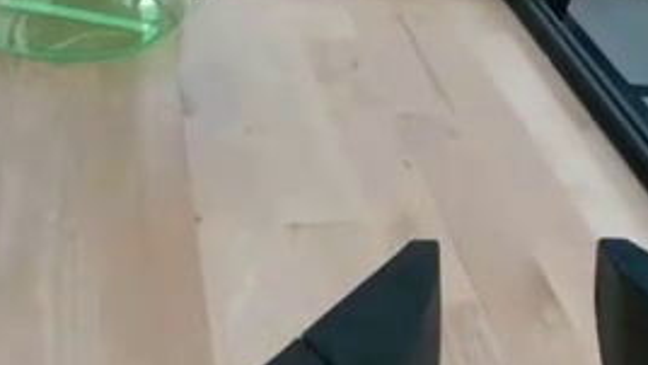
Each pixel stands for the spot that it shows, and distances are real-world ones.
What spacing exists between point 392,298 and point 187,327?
11.84 inches

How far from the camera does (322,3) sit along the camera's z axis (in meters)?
0.63

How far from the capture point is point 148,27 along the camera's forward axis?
21.97 inches

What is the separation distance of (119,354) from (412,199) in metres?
0.19

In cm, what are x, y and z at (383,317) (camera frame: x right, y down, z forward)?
(0.6, 1.4, 8.0)

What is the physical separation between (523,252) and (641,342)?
0.37m

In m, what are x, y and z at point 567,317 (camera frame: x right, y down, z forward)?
(0.131, 0.073, 0.411)

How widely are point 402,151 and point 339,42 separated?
0.13 meters

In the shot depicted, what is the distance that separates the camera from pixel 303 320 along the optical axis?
38.5cm

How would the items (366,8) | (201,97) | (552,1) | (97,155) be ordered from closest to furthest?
(97,155) < (201,97) < (366,8) < (552,1)

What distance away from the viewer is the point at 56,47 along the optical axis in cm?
52.2

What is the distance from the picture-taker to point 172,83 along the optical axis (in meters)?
0.52

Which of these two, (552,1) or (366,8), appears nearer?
(366,8)

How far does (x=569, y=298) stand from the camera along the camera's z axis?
0.42 metres

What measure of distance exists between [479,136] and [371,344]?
466 mm

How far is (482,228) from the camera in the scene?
1.493ft

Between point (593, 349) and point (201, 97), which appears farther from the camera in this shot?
point (201, 97)

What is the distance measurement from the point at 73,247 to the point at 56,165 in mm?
63

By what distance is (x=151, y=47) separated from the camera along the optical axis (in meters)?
0.54

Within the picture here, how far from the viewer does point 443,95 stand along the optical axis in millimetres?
559

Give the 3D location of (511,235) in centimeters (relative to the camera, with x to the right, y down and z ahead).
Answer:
(11.2, 3.1, 45.5)

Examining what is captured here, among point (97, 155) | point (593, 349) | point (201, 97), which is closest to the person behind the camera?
point (593, 349)
